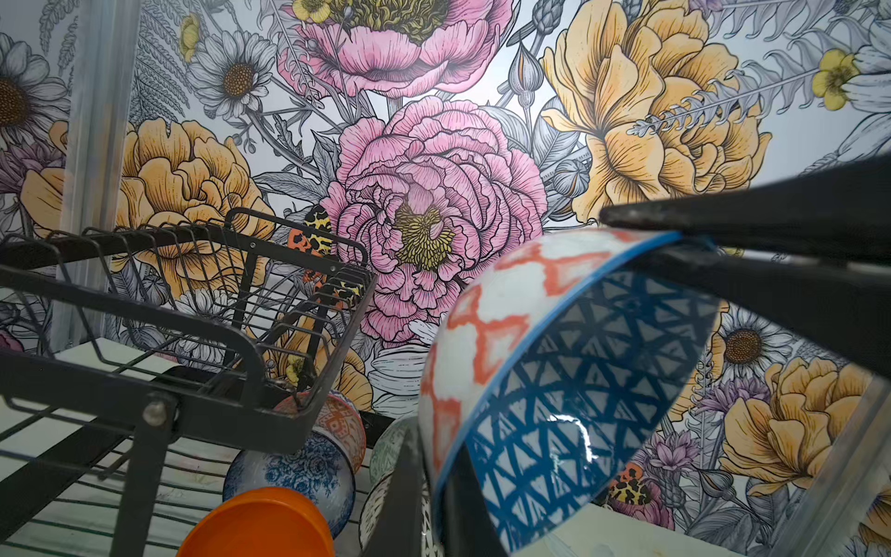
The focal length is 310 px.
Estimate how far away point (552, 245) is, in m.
0.083
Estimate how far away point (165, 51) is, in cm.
44.4
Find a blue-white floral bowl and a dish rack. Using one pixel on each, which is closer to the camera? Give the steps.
Blue-white floral bowl: at (313, 472), depth ≈ 33.5 cm
Dish rack: at (187, 393), depth ≈ 11.9 cm
Comparison: 11.9 < 33.5
Closer: dish rack
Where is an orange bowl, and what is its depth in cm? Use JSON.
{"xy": [267, 521], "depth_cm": 23.0}
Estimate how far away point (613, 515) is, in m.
0.491
